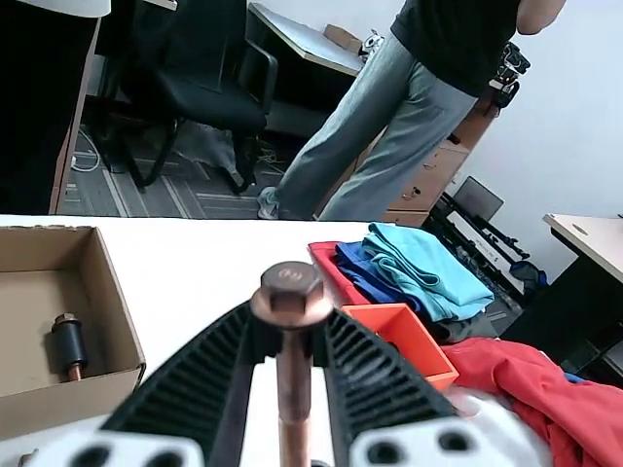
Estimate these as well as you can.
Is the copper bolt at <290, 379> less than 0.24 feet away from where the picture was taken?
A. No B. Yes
A
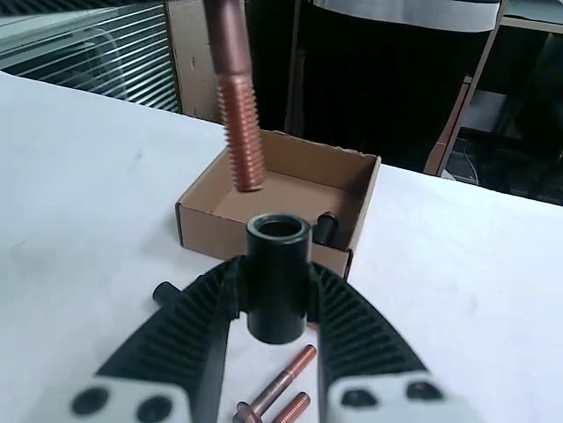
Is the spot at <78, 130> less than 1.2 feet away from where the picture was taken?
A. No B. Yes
A
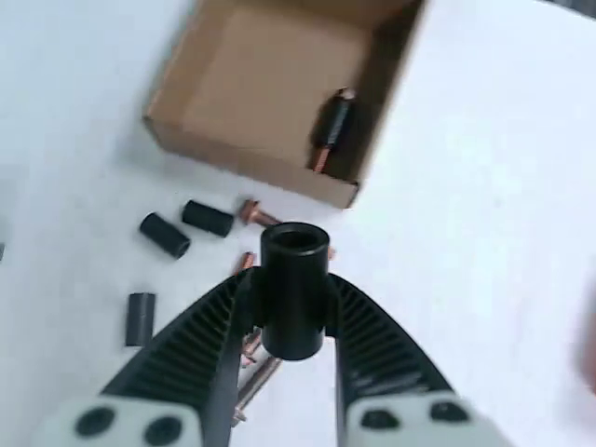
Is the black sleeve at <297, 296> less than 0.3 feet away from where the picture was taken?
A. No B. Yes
A
